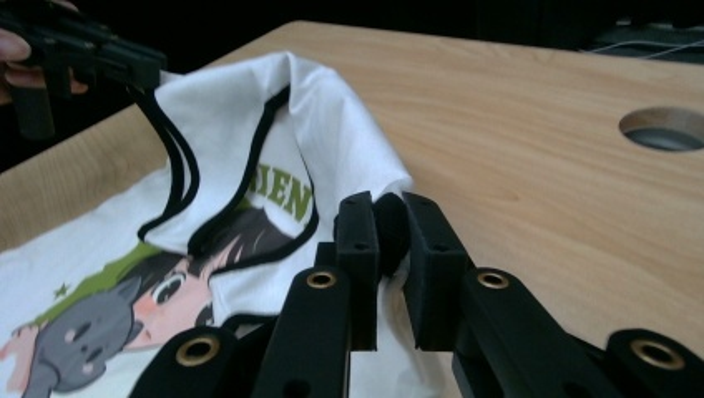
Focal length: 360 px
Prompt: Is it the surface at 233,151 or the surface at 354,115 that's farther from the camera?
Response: That's the surface at 233,151.

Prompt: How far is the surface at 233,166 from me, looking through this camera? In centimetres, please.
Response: Somewhere near 26.7 cm.

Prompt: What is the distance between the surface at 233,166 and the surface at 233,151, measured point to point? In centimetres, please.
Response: That's roughly 1.2 cm.

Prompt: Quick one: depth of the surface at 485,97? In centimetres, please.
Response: It's about 30.2 cm away.

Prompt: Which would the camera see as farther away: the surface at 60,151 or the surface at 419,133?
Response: That would be the surface at 60,151.

